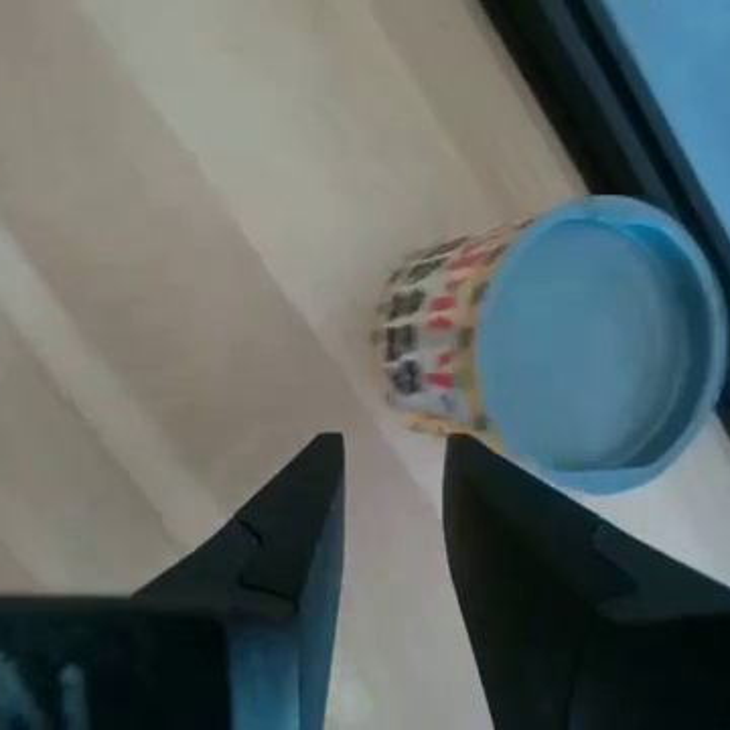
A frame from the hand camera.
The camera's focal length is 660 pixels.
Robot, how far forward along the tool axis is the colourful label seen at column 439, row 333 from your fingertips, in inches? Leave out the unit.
2.0
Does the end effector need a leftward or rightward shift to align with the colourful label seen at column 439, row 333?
right
